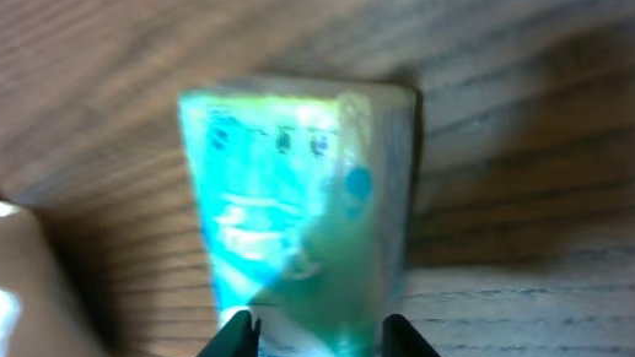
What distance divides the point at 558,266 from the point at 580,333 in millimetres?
18

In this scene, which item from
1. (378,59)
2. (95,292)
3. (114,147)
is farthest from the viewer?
(95,292)

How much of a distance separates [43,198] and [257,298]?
5.40 inches

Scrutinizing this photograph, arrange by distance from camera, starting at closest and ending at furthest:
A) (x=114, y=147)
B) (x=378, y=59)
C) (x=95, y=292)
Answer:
1. (x=378, y=59)
2. (x=114, y=147)
3. (x=95, y=292)

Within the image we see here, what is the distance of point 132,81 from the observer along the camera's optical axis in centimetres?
13.5

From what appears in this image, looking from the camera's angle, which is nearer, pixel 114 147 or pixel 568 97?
pixel 568 97

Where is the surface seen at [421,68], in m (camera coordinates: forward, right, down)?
(0.093, 0.025, -0.026)

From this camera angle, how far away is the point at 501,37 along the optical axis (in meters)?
0.085

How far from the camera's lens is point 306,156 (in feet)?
0.257

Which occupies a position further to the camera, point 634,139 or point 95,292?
point 95,292

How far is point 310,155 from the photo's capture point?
0.256ft

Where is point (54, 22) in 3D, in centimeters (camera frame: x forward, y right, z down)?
(14.4, -9.3, -5.5)

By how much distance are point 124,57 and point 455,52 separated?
0.105 metres

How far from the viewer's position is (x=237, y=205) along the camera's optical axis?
0.088m

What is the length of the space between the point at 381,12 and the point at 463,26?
0.019m

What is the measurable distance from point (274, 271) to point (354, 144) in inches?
1.37

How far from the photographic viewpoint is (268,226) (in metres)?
0.087

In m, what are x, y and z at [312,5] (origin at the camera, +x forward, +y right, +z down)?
(0.101, -0.001, -0.043)

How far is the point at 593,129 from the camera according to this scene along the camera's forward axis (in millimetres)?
81

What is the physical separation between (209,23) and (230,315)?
0.266 ft

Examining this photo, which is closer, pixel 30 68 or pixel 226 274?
pixel 226 274

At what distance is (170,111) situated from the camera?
131 millimetres

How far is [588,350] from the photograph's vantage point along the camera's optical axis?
0.308 ft
